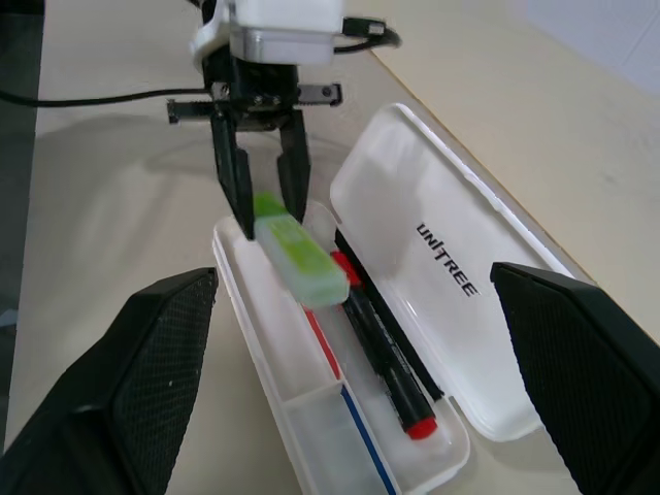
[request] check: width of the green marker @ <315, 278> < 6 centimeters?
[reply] yes
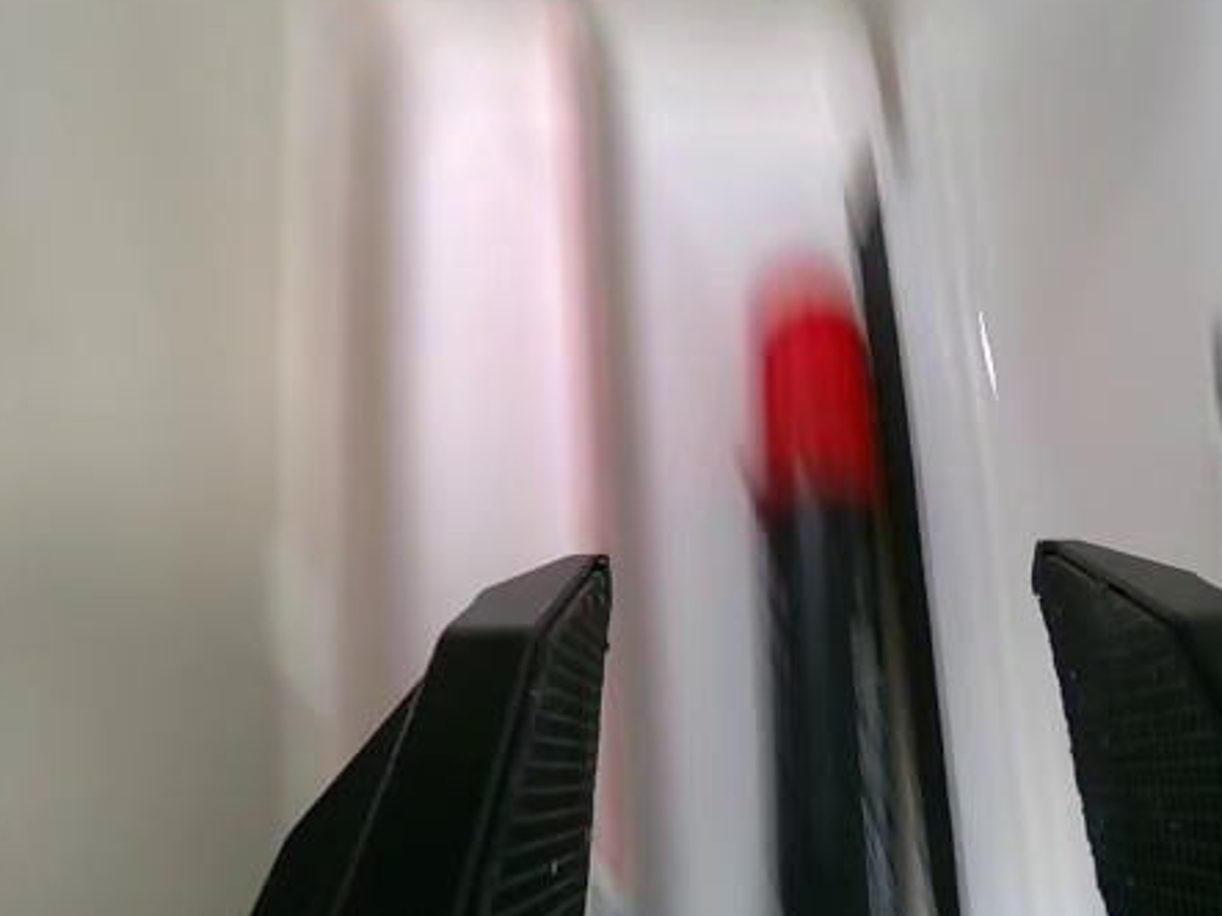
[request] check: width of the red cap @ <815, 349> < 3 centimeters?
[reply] yes
